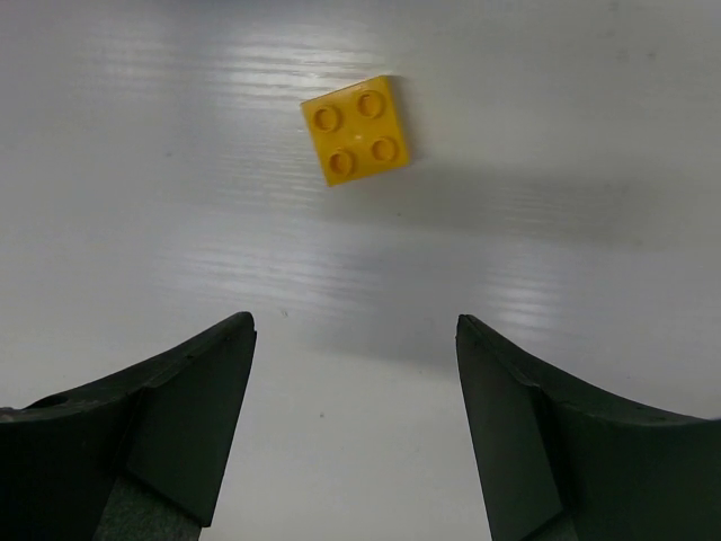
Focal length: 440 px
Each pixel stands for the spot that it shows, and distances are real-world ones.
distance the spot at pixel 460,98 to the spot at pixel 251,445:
21 cm
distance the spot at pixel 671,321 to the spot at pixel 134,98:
25 cm
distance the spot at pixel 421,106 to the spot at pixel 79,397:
14 cm
